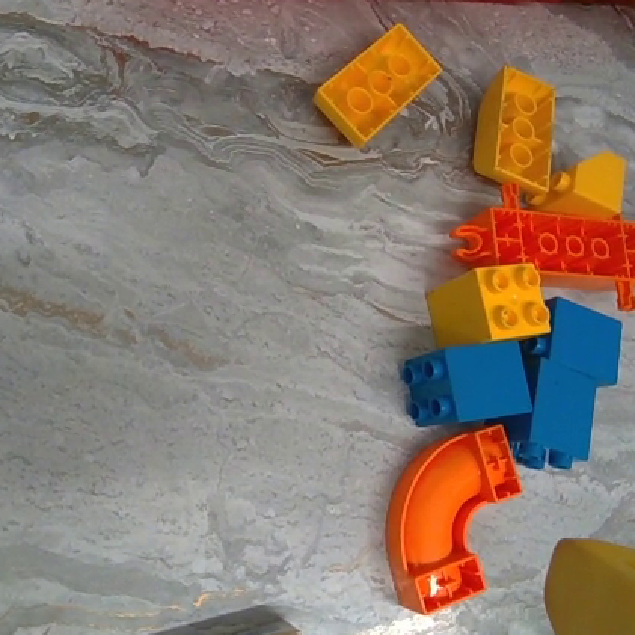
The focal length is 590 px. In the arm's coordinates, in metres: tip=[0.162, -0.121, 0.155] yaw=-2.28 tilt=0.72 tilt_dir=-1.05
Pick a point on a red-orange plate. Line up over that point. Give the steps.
Red-orange plate: pixel (557, 243)
Where the gripper would land: (141, 522)
Error right in the image ≈ 0.197 m
Error up in the image ≈ 0.131 m
Image right, in the arm's axes = (cos(yaw), sin(yaw)) = (cos(-2.28), sin(-2.28)) = (-0.651, -0.759)
Image up, in the arm's axes = (-sin(yaw), cos(yaw)) = (0.759, -0.651)
Move = error right × image right + error up × image up = 0.197 × (-0.651, -0.759) + 0.131 × (0.759, -0.651) = (-0.029, -0.235) m
New position = tip + move = (0.162, -0.121) + (-0.029, -0.235) = (0.133, -0.356) m
Length of the move = √((-0.029)² + (-0.235)²) = 0.237 m
Lined up to begin with (within 0.02 m)? 0.237 ≥ 0.02, so no
